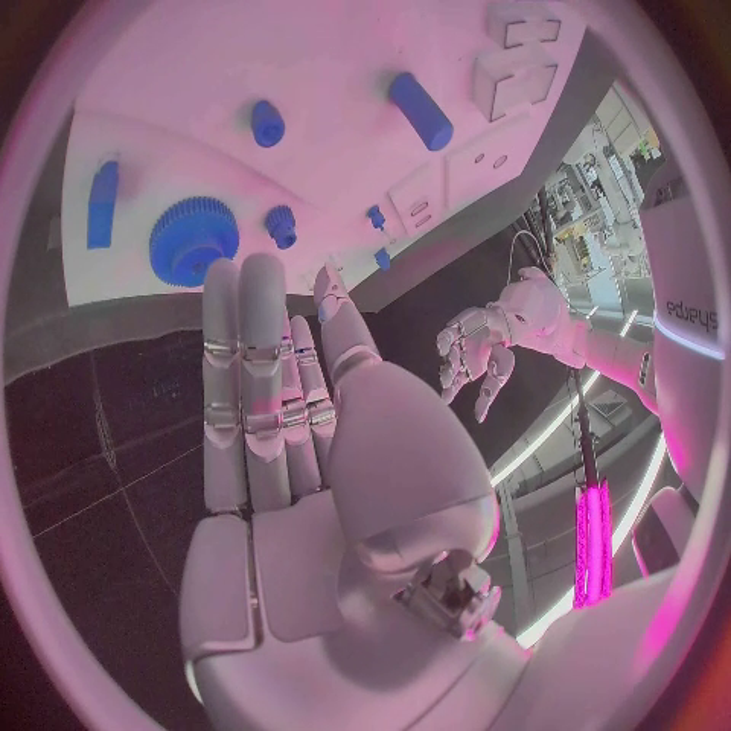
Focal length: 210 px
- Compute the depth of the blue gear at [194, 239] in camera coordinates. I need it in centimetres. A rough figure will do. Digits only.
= 9
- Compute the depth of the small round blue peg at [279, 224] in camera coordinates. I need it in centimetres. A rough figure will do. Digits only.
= 13
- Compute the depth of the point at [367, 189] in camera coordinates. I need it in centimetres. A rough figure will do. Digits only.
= 16
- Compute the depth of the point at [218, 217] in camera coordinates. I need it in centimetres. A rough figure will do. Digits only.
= 9
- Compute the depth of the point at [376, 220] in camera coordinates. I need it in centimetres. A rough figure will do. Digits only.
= 19
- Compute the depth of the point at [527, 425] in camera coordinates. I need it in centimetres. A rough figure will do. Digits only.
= 110
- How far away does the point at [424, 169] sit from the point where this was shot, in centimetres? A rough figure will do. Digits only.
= 16
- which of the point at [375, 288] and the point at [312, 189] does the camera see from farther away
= point at [375, 288]
